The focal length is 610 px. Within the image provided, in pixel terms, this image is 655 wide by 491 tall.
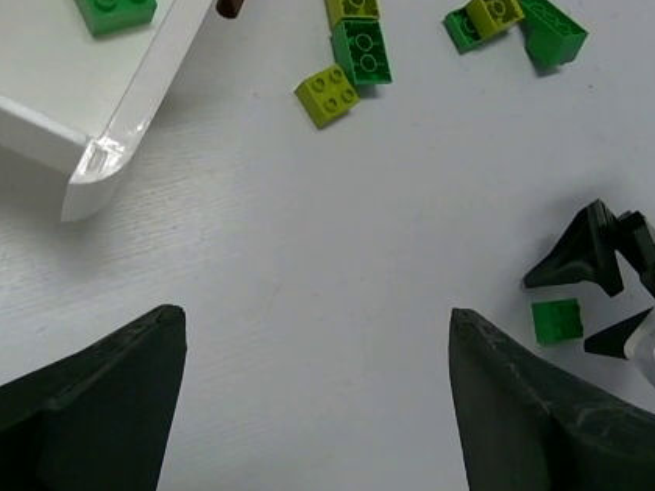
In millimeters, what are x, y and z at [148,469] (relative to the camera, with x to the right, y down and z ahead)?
(-36, 45, 123)

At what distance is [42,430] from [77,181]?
0.167m

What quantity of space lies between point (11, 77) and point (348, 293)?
24.4 cm

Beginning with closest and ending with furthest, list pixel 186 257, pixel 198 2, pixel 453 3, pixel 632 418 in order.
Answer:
pixel 632 418 → pixel 198 2 → pixel 186 257 → pixel 453 3

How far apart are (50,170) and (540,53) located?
1.322ft

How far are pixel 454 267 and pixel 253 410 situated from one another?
0.614ft

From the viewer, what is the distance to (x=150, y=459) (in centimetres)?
12.4

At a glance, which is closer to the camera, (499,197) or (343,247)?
(343,247)

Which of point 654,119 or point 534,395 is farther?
point 654,119

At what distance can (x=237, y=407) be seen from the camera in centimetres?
38.5

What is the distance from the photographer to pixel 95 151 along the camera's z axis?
0.770ft

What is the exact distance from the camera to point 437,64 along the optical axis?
496 millimetres

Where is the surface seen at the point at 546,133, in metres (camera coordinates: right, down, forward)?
(0.191, -0.098, 0.531)

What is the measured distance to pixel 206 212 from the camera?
15.70 inches

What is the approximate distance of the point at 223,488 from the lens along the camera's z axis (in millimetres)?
373

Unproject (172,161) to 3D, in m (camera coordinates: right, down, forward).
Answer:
(-0.100, -0.054, 0.396)

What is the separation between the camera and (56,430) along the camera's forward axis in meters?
0.084

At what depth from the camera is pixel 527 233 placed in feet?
1.653

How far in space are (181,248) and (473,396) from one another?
0.295m

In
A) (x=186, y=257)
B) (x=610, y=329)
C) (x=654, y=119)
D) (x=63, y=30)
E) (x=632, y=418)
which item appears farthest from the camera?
(x=654, y=119)

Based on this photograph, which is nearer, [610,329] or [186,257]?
[186,257]

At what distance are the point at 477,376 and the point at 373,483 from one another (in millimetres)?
326

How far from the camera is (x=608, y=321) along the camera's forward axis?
20.55 inches
